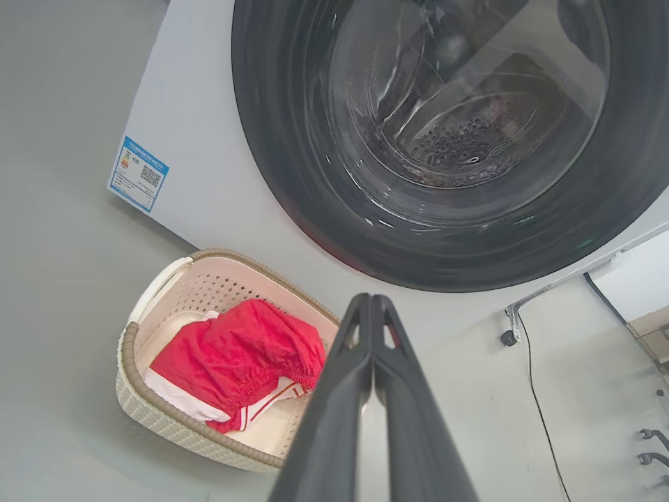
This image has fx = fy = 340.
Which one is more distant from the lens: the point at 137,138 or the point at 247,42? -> the point at 137,138
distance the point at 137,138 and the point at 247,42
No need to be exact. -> around 24 cm
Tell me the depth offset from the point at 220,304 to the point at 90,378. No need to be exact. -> around -13 cm
